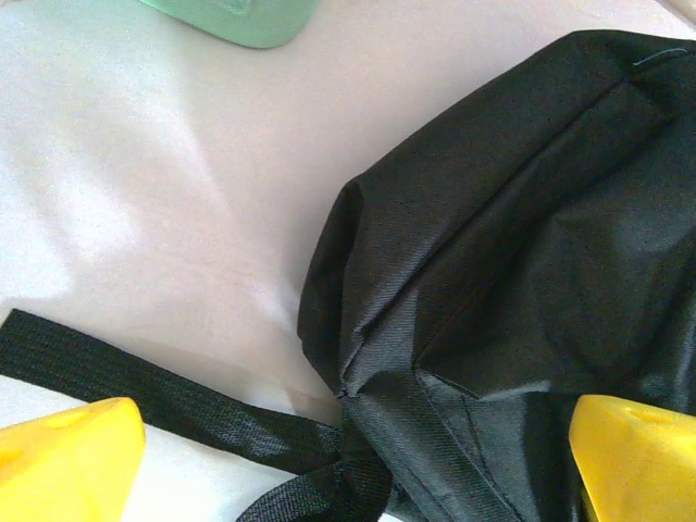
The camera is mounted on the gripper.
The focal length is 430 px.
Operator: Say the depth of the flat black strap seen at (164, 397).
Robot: Relative to the camera, the flat black strap seen at (164, 397) sits at a depth of 18.9 cm.
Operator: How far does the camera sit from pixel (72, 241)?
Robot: Pixel (72, 241) lies at roughly 18.7 cm from the camera.
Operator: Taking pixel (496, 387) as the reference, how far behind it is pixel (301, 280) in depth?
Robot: Pixel (301, 280) is farther from the camera than pixel (496, 387) by 5.5 cm.
